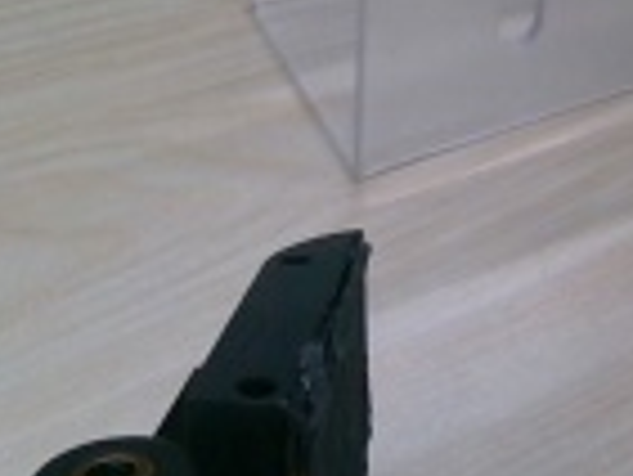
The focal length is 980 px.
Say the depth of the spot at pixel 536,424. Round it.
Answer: 0.18 m
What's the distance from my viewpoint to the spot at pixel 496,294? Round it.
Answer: 0.20 m
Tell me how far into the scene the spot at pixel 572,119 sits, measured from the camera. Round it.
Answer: 0.22 m
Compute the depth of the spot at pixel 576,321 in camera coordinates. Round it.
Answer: 0.19 m
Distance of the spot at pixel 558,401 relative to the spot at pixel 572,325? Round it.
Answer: 0.02 m
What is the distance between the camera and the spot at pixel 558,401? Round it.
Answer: 0.18 m
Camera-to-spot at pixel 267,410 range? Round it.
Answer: 0.08 m
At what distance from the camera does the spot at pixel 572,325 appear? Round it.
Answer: 0.19 m
